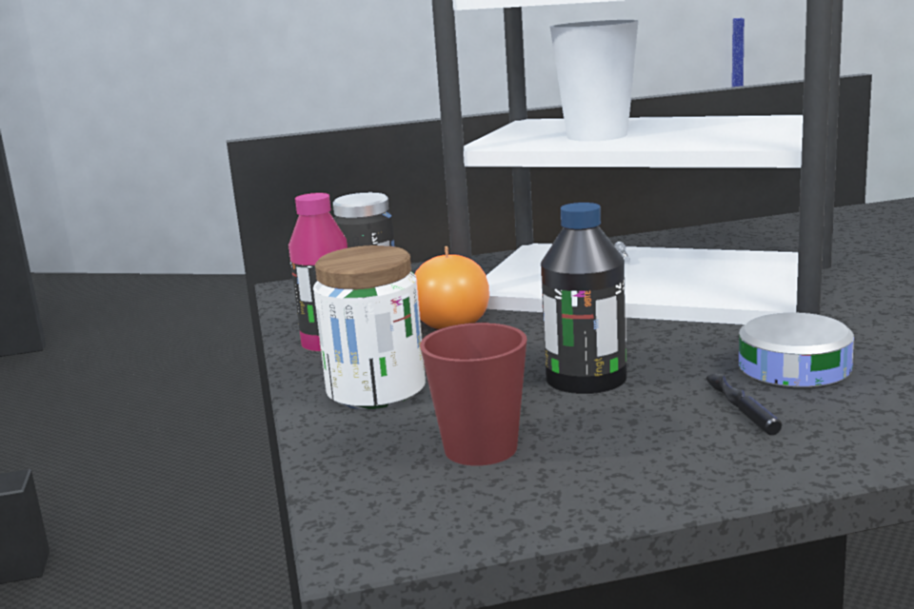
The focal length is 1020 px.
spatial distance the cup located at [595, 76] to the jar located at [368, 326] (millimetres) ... 343
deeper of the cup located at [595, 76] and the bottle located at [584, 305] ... cup
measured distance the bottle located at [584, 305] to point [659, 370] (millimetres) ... 103
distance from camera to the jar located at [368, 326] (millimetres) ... 768
